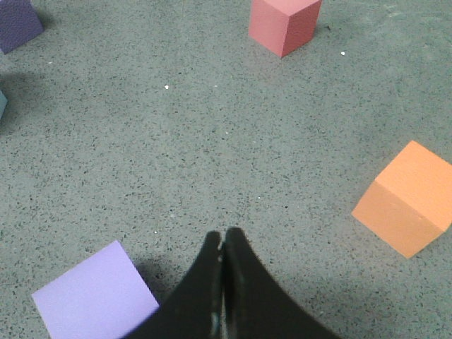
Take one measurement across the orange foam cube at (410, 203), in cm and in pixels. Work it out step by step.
Real size ≈ 8.3 cm
Edge pixels: (383, 239), (444, 161)
Apparent size = √((444 − 383)² + (239 − 161)²) = 99 px
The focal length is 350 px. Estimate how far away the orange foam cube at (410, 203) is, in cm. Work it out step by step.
Depth = focal length × real size / apparent size = 350 × 8.3 / 99 = 29.3 cm
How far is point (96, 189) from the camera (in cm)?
33.4
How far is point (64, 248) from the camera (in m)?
0.30
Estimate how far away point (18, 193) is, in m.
0.33
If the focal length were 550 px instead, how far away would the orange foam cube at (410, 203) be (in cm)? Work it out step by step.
Depth = focal length × real size / apparent size = 550 × 8.3 / 99 = 46.1 cm
